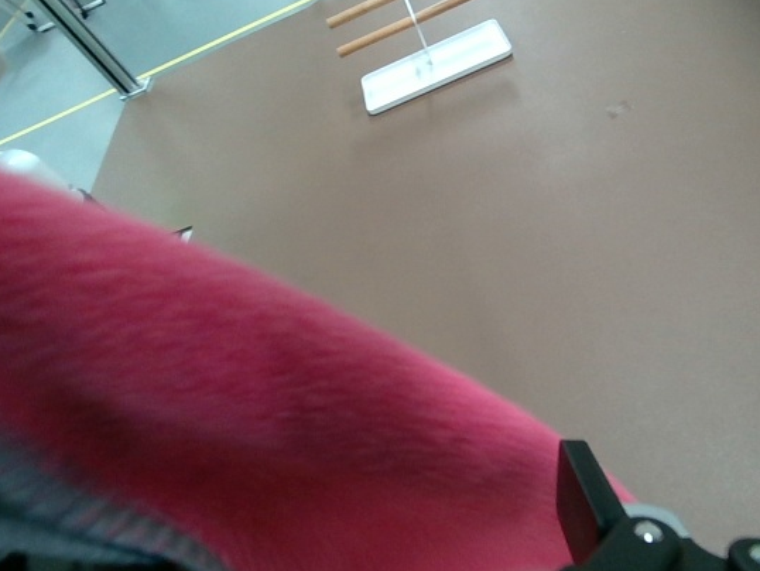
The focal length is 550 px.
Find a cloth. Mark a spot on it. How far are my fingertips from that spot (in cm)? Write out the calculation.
Where the fingertips would meet: at (402, 460), depth: about 16.4 cm
Cloth: at (178, 389), depth: about 13.3 cm
Forward = object depth - fingertip depth = 13.3 - 16.4 = -3.1 cm
Right of the fingertips: about -5.3 cm
Down from the fingertips: about -2.8 cm
Straight-line distance = sqrt(forward^2 + right^2 + down^2) = sqrt((-3.1)^2 + (-5.3)^2 + (-2.8)^2) = 6.7 cm
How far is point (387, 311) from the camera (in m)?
0.62
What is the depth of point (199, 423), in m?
0.14
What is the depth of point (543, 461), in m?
0.17
